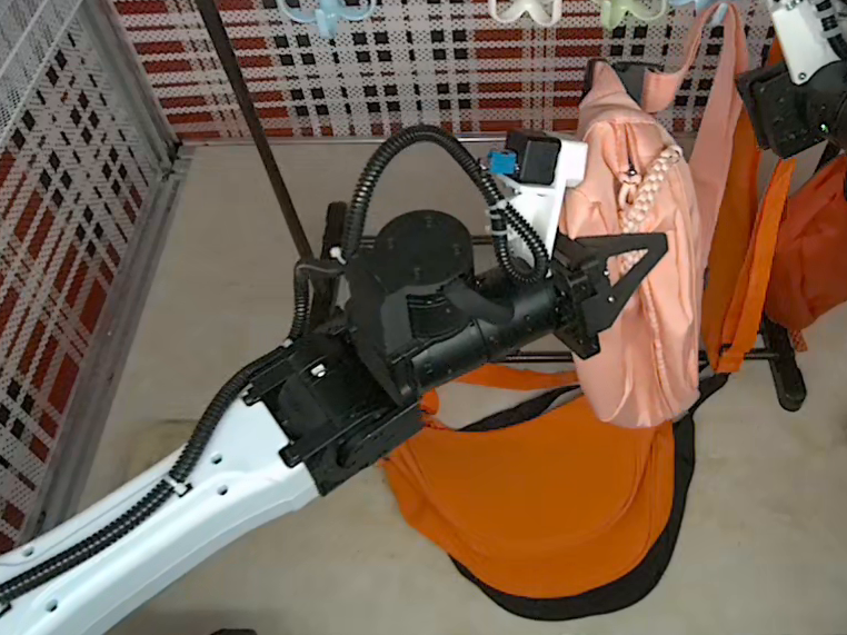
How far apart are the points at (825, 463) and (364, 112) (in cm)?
81.0
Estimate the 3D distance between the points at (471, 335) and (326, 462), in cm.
11.5
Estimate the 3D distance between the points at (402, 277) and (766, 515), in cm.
62.2
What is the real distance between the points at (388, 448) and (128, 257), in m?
0.83
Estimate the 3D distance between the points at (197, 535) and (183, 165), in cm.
91.0
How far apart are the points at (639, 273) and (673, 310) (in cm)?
4.7
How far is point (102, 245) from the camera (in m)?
1.11
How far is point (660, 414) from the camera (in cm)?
67.2
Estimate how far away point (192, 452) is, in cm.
44.8
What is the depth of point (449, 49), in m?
1.17
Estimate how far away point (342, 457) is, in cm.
47.3
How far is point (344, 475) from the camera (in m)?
0.48
